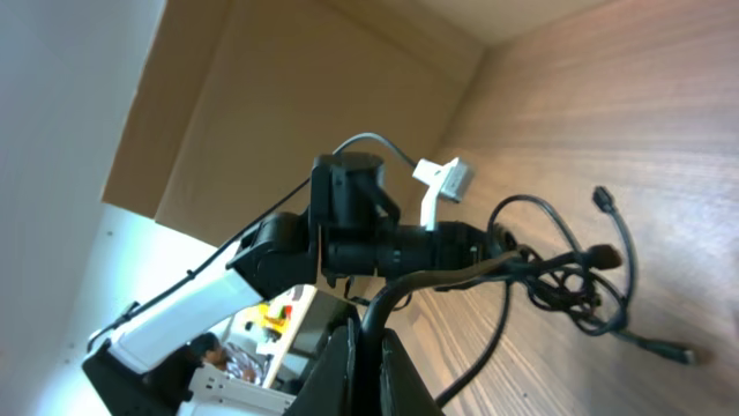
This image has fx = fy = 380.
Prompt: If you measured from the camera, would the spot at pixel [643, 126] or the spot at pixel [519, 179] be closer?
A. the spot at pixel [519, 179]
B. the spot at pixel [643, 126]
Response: B

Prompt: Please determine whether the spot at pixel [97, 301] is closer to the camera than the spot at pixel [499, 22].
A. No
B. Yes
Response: A

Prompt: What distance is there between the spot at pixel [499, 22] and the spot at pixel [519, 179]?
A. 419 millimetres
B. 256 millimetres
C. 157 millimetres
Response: A

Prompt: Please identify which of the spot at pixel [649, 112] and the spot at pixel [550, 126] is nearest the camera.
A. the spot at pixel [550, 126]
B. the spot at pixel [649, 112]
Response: B

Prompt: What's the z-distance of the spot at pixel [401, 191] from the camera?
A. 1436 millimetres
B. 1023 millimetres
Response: B

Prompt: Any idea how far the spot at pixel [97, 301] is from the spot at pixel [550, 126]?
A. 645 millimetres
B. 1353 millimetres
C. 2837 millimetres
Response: C

